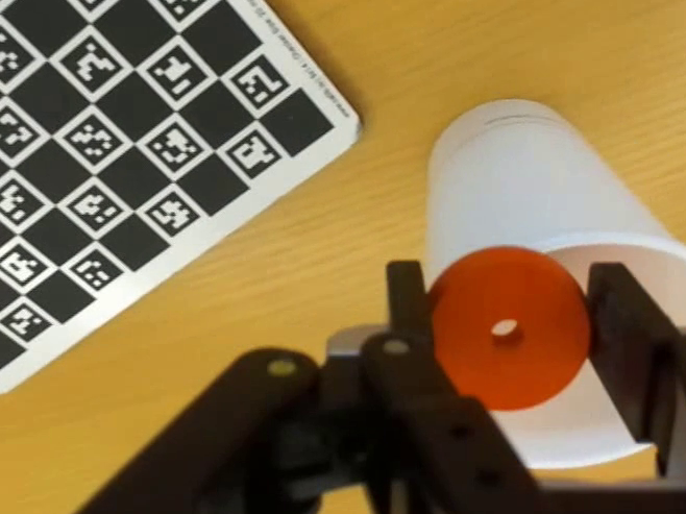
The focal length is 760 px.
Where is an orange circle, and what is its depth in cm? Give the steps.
Pixel: (509, 302)
Endpoints: (506, 246), (517, 410)
Span in the image = sqrt((517 - 506)^2 + (410 - 246)^2) = 164 px
Actual span ≈ 3.8 cm
Depth = focal length * actual span / span in the image = 760 * 3.8 / 164 = 17.6 cm
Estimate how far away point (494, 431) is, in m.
0.10
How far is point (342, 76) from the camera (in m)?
0.28
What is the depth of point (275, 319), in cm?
33.8
